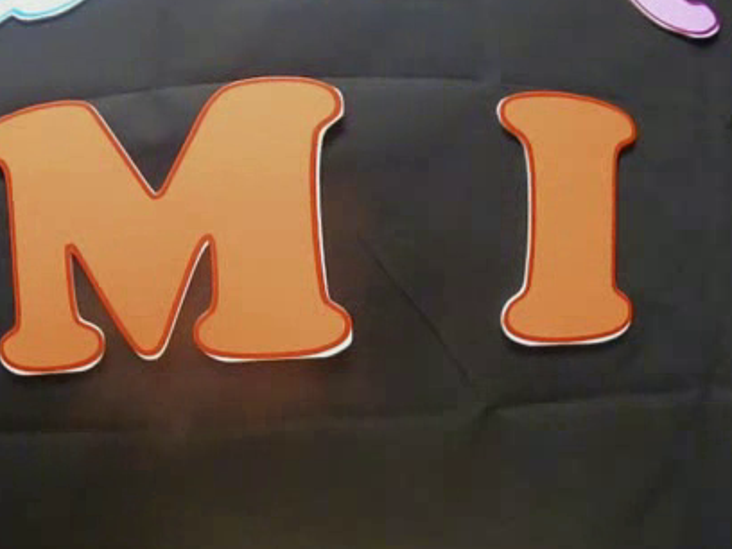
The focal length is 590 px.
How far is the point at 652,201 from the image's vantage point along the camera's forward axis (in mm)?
618

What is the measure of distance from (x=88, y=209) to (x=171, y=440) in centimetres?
28.2

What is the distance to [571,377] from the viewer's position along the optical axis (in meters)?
0.606

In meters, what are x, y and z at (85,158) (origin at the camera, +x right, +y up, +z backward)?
(-0.268, 0.144, -0.517)

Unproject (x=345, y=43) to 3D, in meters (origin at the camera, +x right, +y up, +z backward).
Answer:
(-0.014, 0.281, -0.570)

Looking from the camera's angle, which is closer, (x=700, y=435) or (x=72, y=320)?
(x=72, y=320)

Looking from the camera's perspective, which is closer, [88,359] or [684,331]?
[88,359]

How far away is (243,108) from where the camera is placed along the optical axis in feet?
1.777

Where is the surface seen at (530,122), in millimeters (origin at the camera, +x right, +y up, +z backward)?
(176, 192, -590)

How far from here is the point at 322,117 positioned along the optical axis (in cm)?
55.4

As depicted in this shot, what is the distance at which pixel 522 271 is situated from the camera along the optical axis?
0.591 m

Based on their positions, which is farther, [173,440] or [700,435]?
[700,435]

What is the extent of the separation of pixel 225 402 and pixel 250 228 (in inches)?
7.77

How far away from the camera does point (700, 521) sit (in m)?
0.648

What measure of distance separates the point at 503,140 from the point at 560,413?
0.340 metres

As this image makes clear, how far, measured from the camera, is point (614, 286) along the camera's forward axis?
0.609m

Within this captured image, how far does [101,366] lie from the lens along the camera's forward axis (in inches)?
20.87

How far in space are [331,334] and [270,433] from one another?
0.132 m

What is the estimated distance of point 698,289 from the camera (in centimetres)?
63.0

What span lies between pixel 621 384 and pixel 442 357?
8.96 inches

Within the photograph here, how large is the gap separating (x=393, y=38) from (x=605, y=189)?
0.288m
